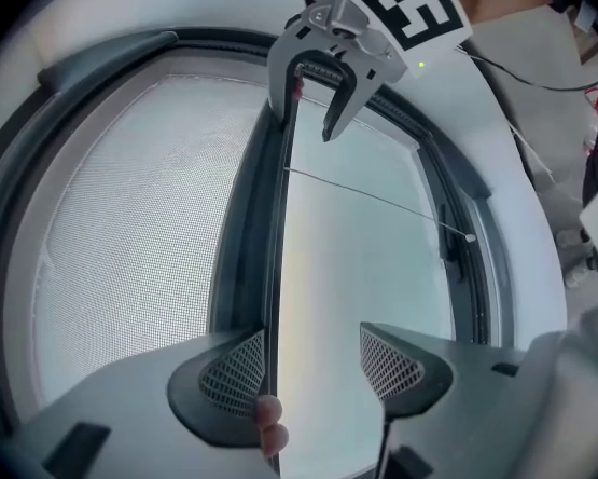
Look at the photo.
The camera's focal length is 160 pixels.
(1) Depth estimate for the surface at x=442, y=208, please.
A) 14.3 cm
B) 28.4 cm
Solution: B) 28.4 cm
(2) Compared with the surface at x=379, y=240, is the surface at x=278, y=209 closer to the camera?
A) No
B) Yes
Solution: B) Yes
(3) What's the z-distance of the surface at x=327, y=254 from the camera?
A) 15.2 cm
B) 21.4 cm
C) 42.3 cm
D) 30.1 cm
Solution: B) 21.4 cm
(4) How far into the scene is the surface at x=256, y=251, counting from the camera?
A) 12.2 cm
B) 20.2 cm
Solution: A) 12.2 cm
